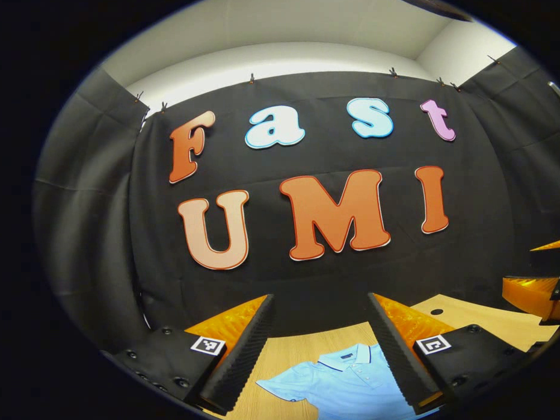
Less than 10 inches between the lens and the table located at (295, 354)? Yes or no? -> No.
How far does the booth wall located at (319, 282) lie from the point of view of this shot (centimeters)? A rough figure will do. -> I'd say 67 centimeters.
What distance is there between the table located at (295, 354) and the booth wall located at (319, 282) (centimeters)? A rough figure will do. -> About 35 centimeters apart.
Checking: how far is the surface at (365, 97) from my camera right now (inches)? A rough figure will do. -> Roughly 29 inches from the viewpoint.
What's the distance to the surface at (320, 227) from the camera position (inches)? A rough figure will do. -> Roughly 27 inches.
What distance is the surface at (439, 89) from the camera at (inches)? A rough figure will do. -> Roughly 27 inches from the viewpoint.
